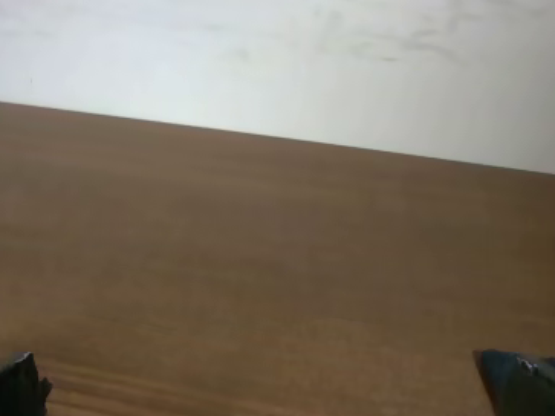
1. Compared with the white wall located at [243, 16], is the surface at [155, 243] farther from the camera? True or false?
false
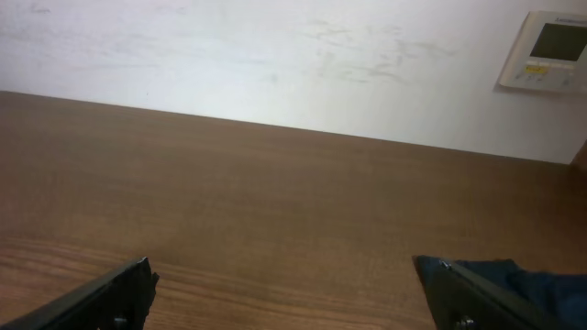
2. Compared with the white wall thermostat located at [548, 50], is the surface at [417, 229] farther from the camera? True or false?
false
